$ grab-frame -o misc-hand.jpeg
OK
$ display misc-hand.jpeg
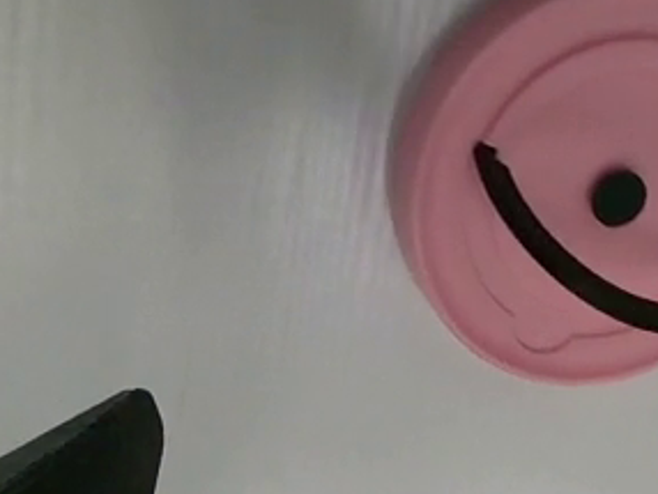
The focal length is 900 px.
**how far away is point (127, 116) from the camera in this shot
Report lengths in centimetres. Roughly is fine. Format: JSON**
{"answer_cm": 24}

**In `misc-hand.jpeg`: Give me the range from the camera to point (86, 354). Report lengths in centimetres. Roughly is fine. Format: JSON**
{"answer_cm": 26}

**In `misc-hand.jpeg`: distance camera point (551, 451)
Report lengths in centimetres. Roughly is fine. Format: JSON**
{"answer_cm": 30}

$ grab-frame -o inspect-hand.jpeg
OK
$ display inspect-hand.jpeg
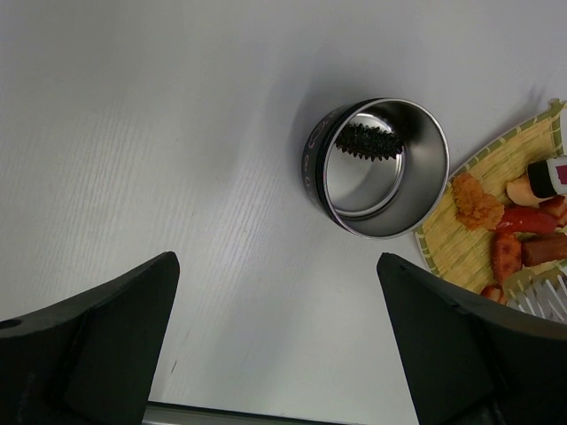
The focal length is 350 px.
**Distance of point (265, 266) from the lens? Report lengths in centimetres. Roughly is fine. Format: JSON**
{"answer_cm": 34}

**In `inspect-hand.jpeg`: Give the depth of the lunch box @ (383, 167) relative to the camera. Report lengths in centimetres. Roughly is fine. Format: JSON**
{"answer_cm": 35}

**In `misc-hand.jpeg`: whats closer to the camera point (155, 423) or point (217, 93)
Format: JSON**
{"answer": "point (155, 423)"}

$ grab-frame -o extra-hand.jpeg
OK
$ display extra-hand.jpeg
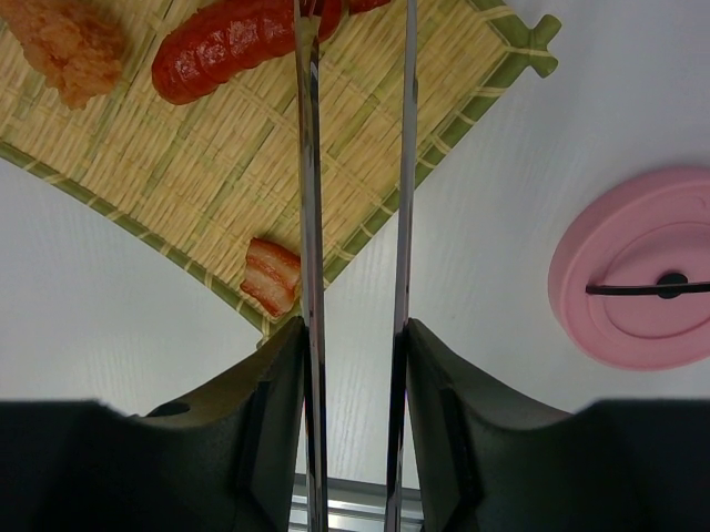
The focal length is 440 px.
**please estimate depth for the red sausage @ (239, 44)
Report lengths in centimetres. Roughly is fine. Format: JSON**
{"answer_cm": 19}

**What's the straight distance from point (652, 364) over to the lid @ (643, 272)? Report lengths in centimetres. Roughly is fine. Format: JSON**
{"answer_cm": 7}

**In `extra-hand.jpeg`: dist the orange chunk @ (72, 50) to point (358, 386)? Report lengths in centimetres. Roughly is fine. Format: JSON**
{"answer_cm": 25}

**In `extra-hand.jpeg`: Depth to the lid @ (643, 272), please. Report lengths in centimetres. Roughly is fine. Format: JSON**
{"answer_cm": 24}

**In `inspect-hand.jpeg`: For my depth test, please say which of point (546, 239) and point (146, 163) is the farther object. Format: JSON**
{"answer": "point (546, 239)"}

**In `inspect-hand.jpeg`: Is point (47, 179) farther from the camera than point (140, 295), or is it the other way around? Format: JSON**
{"answer": "point (47, 179)"}

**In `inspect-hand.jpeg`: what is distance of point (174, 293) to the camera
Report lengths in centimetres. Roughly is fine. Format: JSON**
{"answer_cm": 14}

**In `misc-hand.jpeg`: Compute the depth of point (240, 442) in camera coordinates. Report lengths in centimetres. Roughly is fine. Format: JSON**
{"answer_cm": 28}

